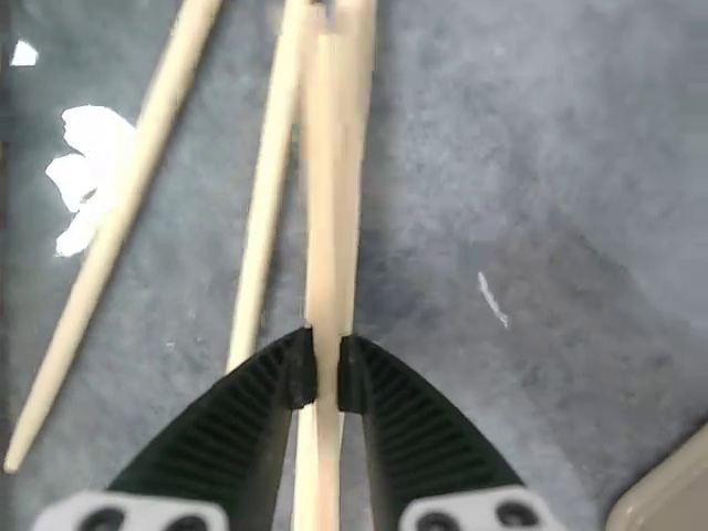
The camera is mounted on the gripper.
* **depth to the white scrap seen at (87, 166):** 12.1 cm.
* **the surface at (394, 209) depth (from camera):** 12.4 cm.
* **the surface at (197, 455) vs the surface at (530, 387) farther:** The surface at (530, 387).
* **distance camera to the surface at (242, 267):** 12.8 cm.
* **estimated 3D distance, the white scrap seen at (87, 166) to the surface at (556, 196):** 11.4 cm.
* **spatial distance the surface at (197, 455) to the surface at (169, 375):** 5.5 cm.
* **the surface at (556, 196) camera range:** 12.4 cm.
